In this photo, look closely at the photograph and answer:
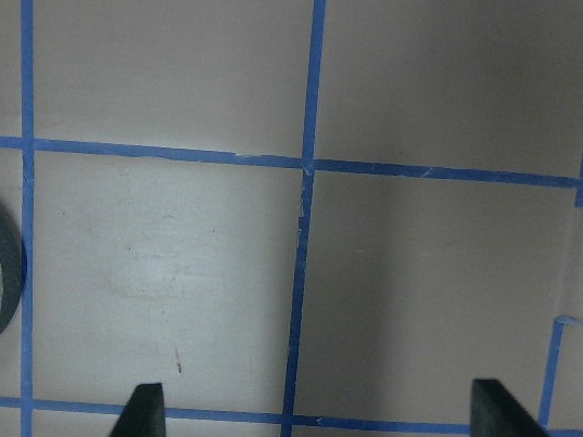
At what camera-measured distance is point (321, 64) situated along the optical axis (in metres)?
0.42

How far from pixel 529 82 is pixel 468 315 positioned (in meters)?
0.21

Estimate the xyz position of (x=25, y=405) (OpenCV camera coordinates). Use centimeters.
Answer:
(-24.6, 17.3, 45.9)

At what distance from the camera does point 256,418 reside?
471 millimetres

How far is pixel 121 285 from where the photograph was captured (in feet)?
1.46

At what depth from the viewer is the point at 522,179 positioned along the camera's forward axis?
0.45m

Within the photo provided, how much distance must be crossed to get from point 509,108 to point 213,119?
0.25 metres

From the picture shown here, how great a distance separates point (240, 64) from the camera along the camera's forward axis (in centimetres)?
41.9

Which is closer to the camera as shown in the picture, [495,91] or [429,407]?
[495,91]

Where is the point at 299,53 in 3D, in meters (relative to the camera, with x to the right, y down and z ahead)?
(0.006, -0.138, 0.420)

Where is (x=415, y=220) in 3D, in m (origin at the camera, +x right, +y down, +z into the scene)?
(0.109, 0.002, 0.447)

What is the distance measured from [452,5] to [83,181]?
345 millimetres

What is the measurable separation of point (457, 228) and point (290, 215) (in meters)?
0.15

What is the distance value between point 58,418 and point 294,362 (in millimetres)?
226

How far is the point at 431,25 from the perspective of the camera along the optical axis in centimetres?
42.1

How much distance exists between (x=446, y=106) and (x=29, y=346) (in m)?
0.43

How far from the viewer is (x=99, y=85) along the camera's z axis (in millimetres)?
417

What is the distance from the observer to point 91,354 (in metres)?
0.45

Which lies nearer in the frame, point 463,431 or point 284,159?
point 284,159

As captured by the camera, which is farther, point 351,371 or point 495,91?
point 351,371

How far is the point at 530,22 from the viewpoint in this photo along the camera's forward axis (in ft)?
1.39
